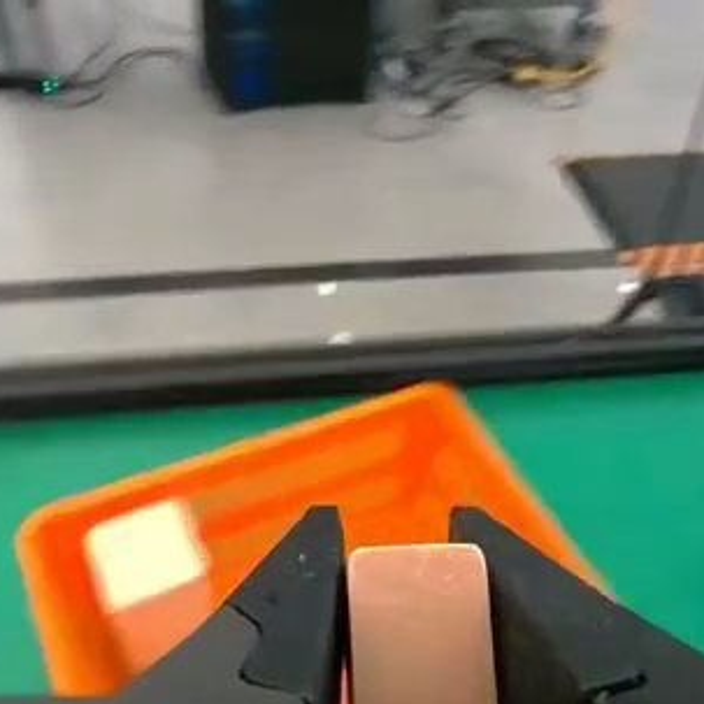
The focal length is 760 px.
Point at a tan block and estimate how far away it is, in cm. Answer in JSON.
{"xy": [417, 663], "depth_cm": 8.2}
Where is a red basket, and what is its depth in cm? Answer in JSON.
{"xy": [252, 523], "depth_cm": 27.4}
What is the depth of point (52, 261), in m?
1.805
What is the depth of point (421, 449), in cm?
28.6
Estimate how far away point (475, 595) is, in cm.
8.3
